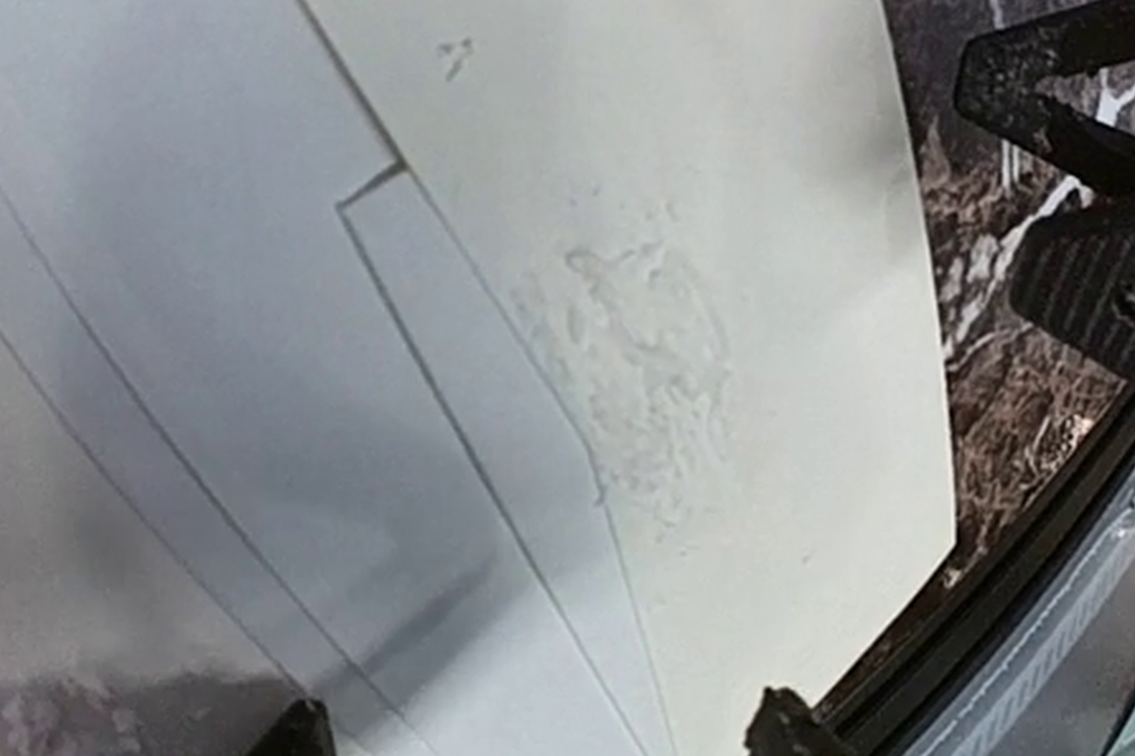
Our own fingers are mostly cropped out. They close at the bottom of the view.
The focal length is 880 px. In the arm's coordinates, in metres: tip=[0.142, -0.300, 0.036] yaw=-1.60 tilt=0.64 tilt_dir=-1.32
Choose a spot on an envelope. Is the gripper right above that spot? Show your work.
Envelope: at (347, 133)
Where the gripper would land: (440, 638)
Offset right in the image ≈ -0.008 m
Offset up in the image ≈ 0.068 m
Image right, in the arm's axes = (cos(yaw), sin(yaw)) = (cos(-1.60), sin(-1.60)) = (-0.029, -1.000)
Image up, in the arm's axes = (-sin(yaw), cos(yaw)) = (1.000, -0.029)
Move = offset right × image right + offset up × image up = -0.008 × (-0.029, -1.000) + 0.068 × (1.000, -0.029) = (0.068, 0.006) m
Target = tip + move = (0.142, -0.300) + (0.068, 0.006) = (0.210, -0.294) m
Length of the move = √(0.068² + 0.006²) = 0.068 m
Lined up (within 0.02 m)? 0.068 ≥ 0.02, so no
